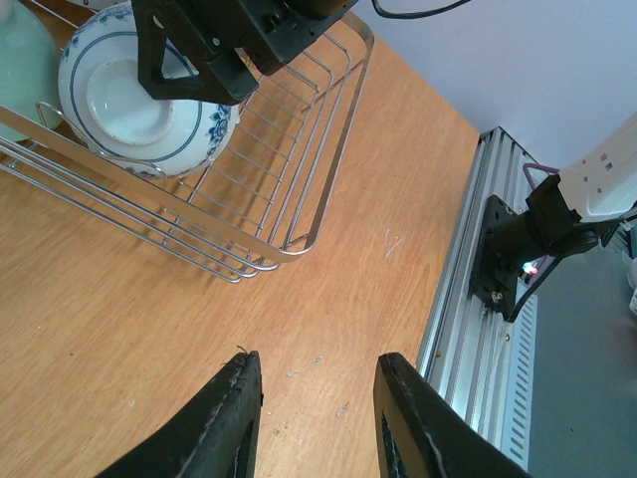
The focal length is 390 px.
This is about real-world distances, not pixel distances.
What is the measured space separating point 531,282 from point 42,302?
1.840ft

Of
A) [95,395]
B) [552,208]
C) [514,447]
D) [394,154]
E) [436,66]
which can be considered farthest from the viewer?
[436,66]

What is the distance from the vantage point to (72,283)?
26.9 centimetres

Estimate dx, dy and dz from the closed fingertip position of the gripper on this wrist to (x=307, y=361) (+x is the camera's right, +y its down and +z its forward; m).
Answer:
(-0.008, 0.074, 0.237)

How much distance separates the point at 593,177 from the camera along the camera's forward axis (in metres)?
0.391

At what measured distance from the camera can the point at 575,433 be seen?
0.459 metres

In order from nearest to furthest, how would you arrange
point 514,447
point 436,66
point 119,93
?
1. point 119,93
2. point 514,447
3. point 436,66

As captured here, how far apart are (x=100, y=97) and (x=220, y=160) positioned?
157 mm

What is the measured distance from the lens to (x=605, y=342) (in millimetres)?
587

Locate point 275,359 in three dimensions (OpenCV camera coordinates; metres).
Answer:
(-0.033, 0.101, 0.319)

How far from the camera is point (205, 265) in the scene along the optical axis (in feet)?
1.063

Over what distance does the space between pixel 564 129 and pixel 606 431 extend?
0.497 meters

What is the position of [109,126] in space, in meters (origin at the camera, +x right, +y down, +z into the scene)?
(-0.121, -0.064, 0.228)

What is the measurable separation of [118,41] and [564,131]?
2.466 ft

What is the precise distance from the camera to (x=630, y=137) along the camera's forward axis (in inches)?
13.88

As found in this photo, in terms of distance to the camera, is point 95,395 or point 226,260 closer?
point 95,395

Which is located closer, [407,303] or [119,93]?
[119,93]

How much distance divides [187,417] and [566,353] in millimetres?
601

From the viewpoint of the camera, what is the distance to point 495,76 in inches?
26.81

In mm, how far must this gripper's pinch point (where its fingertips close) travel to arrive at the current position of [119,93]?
211

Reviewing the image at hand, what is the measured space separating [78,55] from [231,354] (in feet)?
0.734

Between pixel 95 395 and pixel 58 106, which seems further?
pixel 58 106

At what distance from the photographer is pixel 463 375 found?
41.6 centimetres

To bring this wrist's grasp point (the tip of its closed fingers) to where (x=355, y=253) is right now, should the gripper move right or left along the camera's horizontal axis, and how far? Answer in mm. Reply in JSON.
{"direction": "right", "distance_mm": 42}

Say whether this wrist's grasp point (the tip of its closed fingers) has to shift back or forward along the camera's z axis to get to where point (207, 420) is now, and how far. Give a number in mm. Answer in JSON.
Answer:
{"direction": "back", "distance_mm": 34}

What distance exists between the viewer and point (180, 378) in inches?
10.91

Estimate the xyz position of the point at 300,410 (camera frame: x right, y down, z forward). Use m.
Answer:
(-0.012, 0.140, 0.310)
